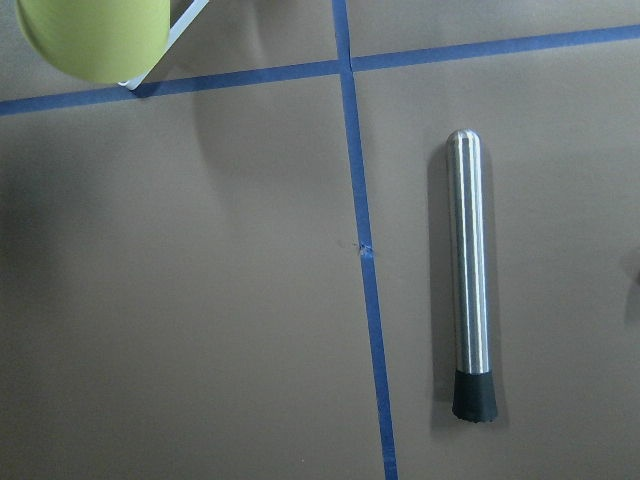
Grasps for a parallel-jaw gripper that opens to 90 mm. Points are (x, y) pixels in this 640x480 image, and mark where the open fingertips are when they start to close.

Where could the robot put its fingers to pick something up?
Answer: [[436, 276], [495, 273]]

